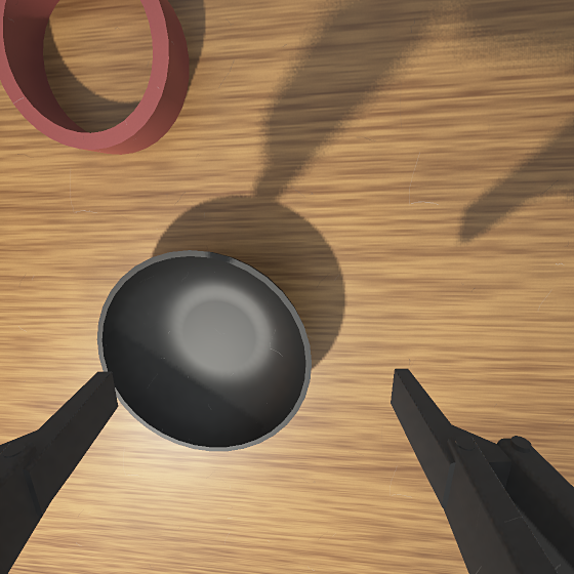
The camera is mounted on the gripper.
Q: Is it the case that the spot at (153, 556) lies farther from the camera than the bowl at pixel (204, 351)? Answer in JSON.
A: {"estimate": true}
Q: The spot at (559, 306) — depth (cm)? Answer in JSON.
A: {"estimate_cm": 19.0}
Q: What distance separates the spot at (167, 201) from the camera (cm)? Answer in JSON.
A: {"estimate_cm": 20.0}
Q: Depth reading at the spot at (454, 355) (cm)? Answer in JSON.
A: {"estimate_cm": 20.5}
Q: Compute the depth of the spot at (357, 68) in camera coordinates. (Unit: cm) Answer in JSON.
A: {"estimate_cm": 17.0}
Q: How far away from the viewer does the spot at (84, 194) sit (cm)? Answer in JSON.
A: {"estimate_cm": 20.4}
